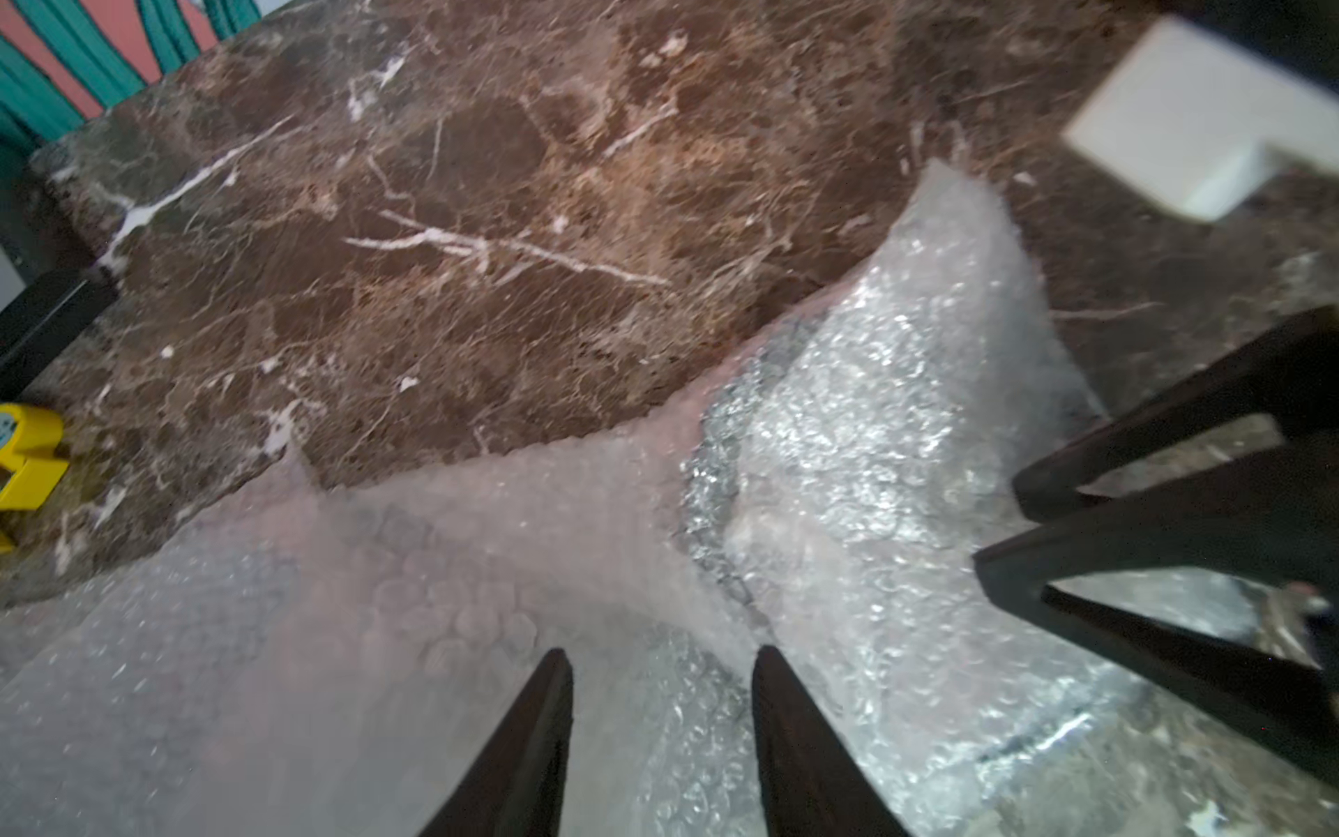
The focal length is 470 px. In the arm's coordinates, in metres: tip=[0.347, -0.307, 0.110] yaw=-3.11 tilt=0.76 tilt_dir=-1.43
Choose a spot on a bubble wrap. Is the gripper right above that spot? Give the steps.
Bubble wrap: pixel (286, 681)
Going straight down, the gripper lands at: (682, 615)
Offset right in the picture ~ -0.165 m
Offset up in the picture ~ -0.027 m
Picture right, in the arm's axes = (cos(yaw), sin(yaw)) = (cos(-3.11), sin(-3.11)) = (-1.000, -0.032)
Picture up, in the arm's axes = (-sin(yaw), cos(yaw)) = (0.032, -1.000)
Move = offset right * picture right + offset up * picture up = -0.165 * (-1.000, -0.032) + (-0.027) * (0.032, -1.000) = (0.164, 0.032) m
Target = tip + move = (0.347, -0.307) + (0.164, 0.032) = (0.511, -0.275) m
Length of the move = sqrt(0.164**2 + 0.032**2) = 0.167 m
Lined up (within 0.02 m)? 0.167 >= 0.02, so no
